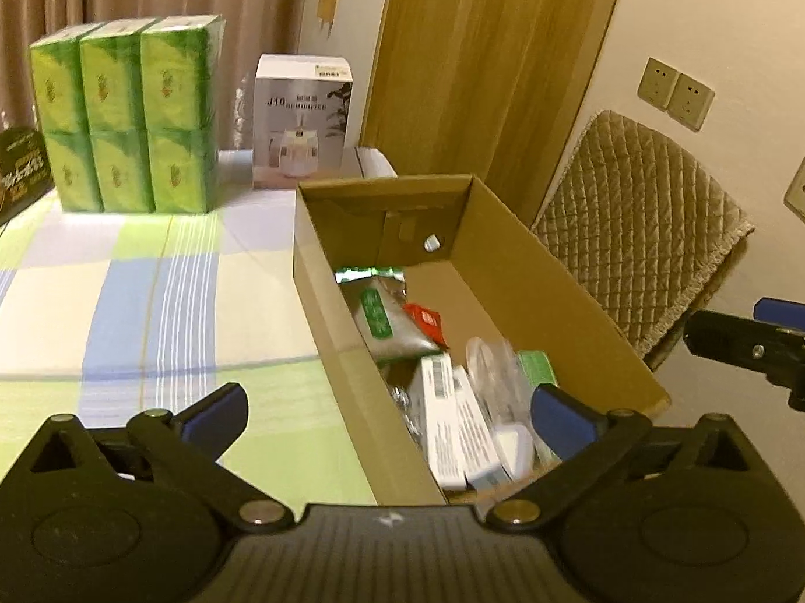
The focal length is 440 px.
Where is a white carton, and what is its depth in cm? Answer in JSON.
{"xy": [432, 401], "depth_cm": 32.4}
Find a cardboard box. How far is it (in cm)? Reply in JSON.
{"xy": [491, 280], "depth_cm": 50.1}
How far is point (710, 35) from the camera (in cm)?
53.6
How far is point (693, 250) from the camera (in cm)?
60.2
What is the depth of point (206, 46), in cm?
41.5
